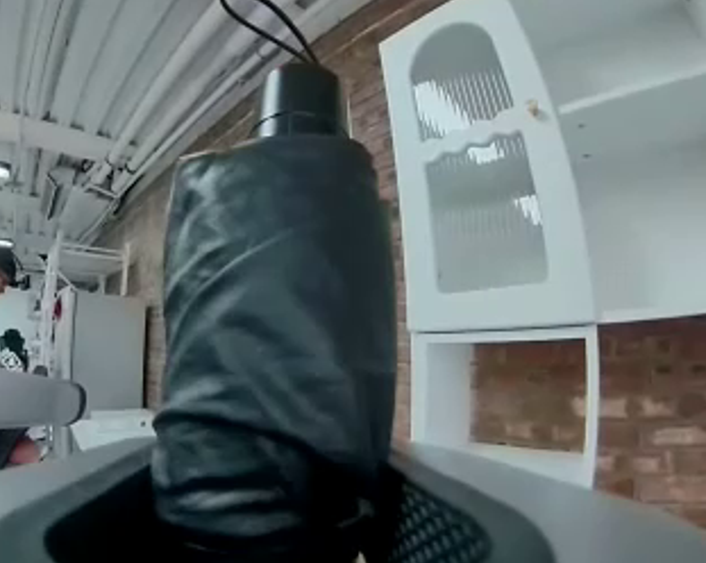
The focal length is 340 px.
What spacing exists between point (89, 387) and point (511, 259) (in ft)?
7.39

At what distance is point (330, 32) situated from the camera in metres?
1.28

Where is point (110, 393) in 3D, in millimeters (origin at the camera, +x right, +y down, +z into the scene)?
(-1502, 743, 1746)

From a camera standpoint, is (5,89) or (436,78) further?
(5,89)

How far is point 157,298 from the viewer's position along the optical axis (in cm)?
205.1

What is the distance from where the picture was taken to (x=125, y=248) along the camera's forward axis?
2.42 m

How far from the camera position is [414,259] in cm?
62.1

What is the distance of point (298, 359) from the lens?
7.6cm

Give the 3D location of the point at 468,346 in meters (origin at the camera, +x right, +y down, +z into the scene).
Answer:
(0.267, 0.147, 0.783)

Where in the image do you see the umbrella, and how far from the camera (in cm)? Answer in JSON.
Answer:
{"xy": [271, 300], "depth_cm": 7.8}

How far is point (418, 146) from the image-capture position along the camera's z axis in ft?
2.08

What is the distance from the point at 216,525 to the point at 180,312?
0.171 feet

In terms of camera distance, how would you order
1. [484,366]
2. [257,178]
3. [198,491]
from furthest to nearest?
[484,366] → [257,178] → [198,491]

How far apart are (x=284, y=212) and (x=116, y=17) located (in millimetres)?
2194

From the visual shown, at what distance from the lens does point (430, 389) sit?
0.60m

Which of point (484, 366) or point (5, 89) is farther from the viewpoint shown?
point (5, 89)

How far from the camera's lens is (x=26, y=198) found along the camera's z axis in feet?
8.88

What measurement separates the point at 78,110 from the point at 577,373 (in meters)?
3.16
